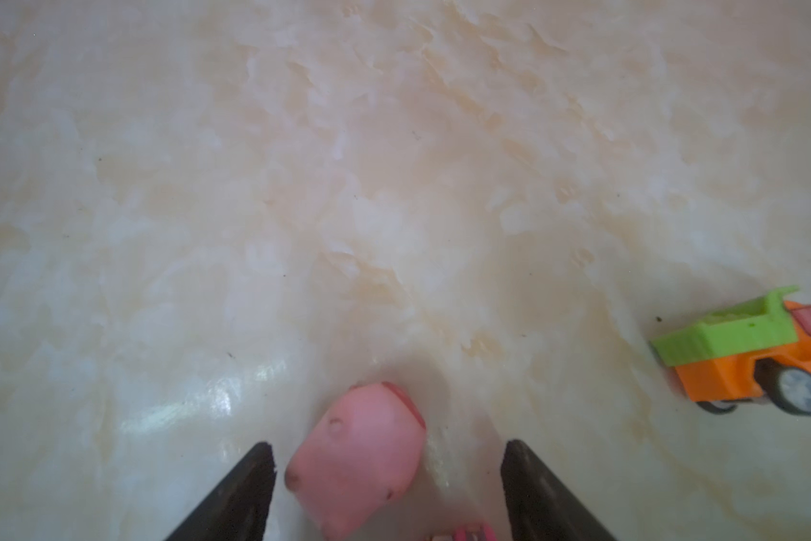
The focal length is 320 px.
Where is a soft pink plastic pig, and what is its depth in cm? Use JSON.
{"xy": [352, 466], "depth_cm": 9.2}
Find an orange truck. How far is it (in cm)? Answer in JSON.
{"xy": [762, 349], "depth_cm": 10.1}
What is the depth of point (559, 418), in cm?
12.0
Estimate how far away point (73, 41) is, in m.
0.18
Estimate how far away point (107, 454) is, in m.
0.12
